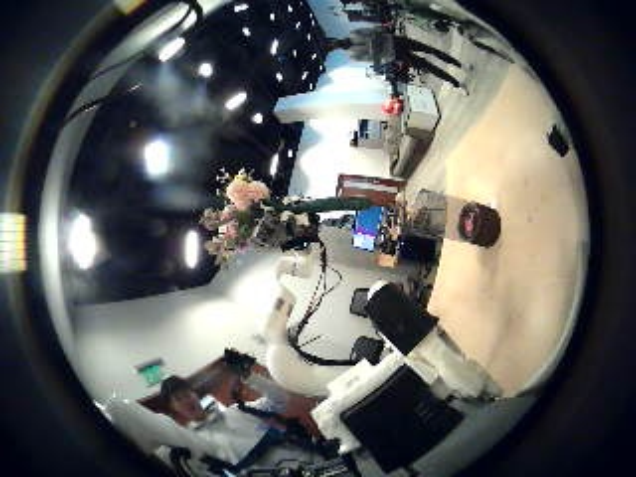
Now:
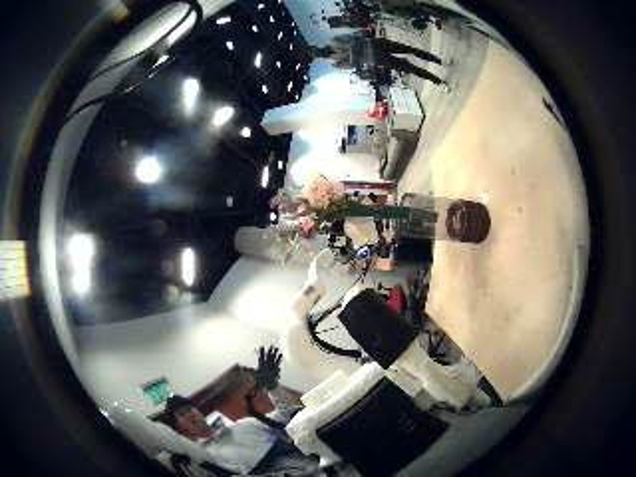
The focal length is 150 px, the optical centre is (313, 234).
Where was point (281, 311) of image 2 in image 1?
hidden
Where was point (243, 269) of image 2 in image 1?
[245, 255]
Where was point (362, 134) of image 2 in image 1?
[375, 128]
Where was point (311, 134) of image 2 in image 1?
[323, 124]
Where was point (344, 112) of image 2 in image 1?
[359, 105]
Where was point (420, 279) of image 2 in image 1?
[421, 279]
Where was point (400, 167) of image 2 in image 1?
[411, 166]
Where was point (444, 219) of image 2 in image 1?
[455, 221]
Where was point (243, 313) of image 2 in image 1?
[243, 298]
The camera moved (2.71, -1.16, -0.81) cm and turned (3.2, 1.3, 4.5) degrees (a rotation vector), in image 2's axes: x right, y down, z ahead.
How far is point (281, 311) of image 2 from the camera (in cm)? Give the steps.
Same point in image 1: hidden, so can't triangulate
Depth by eye ≈ 217.2 cm
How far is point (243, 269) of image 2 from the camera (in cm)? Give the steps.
Same point in image 1: (245, 255)
Lens distortion: small
Without the rotation = (245, 255) rotated by (-3.2, -1.3, -4.5) degrees = (242, 269)
Shift in x = 242 - 243 = -1 px, too small to triangulate
Depth by eye ≈ 302.4 cm
